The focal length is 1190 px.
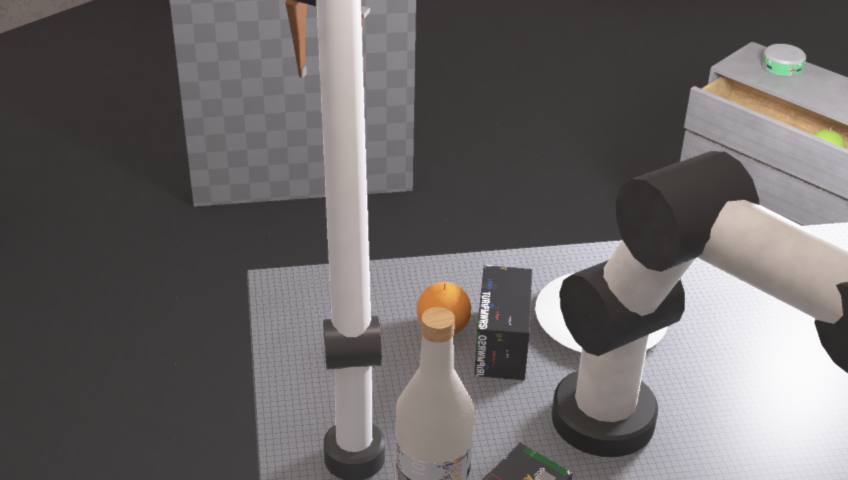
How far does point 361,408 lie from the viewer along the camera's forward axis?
1.270 metres

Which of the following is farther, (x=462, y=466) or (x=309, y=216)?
(x=309, y=216)

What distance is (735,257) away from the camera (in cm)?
110.5

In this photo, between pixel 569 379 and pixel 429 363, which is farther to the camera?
pixel 569 379

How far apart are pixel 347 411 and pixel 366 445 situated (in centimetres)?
6.1

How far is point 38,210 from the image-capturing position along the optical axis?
2.926 meters

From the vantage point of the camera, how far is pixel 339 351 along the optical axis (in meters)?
1.210

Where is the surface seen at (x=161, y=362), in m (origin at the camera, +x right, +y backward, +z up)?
(-0.552, -2.495, -0.258)

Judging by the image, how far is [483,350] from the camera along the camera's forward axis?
56.30 inches

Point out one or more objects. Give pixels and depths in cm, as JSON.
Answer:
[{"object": "box", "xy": [503, 323], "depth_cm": 142.0}]

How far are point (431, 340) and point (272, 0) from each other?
1.728m

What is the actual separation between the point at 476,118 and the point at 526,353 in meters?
1.955

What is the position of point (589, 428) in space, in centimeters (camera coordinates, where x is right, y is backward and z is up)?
(18.7, -134.2, -21.3)

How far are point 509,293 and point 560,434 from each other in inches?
7.54

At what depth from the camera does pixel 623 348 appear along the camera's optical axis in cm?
128.4

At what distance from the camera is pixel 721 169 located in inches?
44.21

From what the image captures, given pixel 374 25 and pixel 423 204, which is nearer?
pixel 374 25

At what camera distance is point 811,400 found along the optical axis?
143.6 cm
